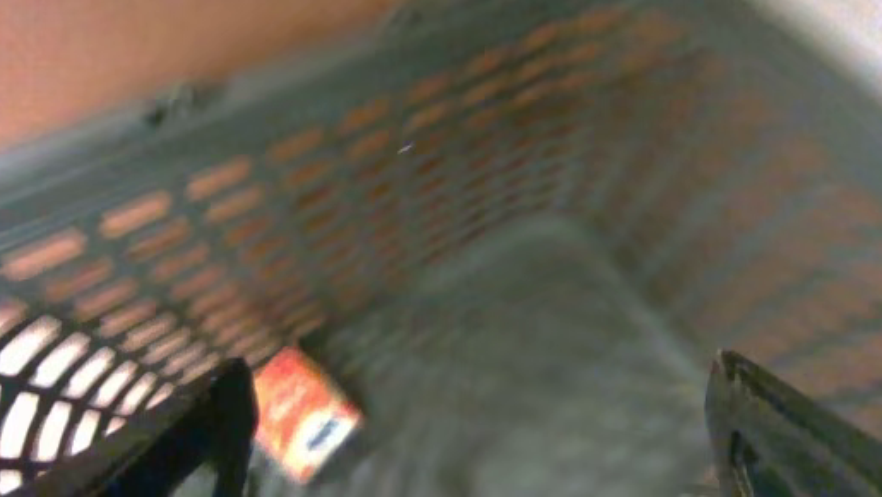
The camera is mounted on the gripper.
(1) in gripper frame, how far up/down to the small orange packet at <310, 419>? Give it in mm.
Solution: down 229 mm
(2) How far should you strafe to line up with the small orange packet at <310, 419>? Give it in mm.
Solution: left 118 mm
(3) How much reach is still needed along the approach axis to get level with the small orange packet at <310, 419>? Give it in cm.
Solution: 19.4 cm
